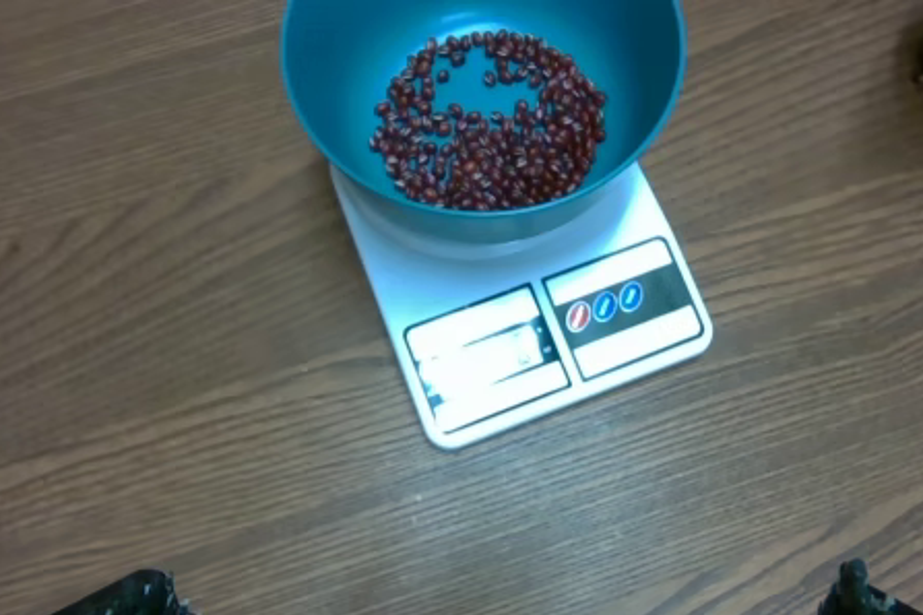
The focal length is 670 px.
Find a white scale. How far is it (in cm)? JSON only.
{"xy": [535, 320], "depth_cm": 33.0}
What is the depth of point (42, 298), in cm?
34.9
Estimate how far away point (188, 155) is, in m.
0.373
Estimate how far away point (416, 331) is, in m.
0.326
